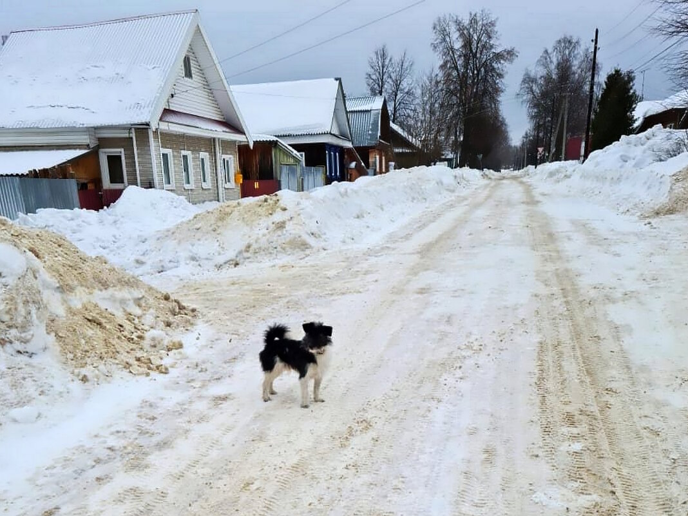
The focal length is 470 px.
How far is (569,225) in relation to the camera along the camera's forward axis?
1177 centimetres

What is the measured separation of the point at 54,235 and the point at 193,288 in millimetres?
2399

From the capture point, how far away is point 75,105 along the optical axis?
17594 mm

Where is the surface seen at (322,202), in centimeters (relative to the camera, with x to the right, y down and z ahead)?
(-59, -150, 1276)

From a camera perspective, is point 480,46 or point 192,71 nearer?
point 192,71

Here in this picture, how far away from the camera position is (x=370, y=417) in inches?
145

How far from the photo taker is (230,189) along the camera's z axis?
2403 centimetres

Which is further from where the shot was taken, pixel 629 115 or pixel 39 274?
pixel 629 115

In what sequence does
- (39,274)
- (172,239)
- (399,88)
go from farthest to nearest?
(399,88) > (172,239) > (39,274)

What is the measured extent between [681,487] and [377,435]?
72.9 inches

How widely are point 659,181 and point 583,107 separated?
55472 millimetres

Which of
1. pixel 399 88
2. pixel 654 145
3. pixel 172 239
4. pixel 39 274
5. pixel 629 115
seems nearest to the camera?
pixel 39 274

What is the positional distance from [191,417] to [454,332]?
2.96 m

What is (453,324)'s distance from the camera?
5570 millimetres

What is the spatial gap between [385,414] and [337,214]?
31.6 feet

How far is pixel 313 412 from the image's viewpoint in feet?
12.5

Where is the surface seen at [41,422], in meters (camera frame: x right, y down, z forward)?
(-2.27, 1.24, 3.53)

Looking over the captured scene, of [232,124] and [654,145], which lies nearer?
[654,145]

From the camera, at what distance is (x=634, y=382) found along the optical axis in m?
3.96

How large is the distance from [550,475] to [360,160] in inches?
1459

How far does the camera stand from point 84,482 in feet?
9.80

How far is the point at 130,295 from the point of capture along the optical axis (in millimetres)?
5629

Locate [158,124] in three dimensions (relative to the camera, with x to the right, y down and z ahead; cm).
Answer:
(-670, -482, 1698)
